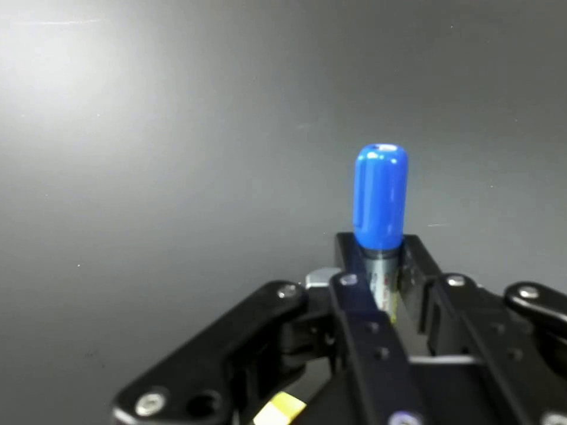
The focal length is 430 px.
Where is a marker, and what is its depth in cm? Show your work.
Position in the image: (382, 158)
Edge pixels: (354, 230), (403, 233)
Apparent size = sqrt((403 - 354)^2 + (233 - 230)^2) = 49 px
Real size ≈ 1.8 cm
Depth = focal length * real size / apparent size = 430 * 1.8 / 49 = 15.8 cm
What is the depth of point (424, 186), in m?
0.34
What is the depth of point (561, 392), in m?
0.08
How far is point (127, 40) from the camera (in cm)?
37.7
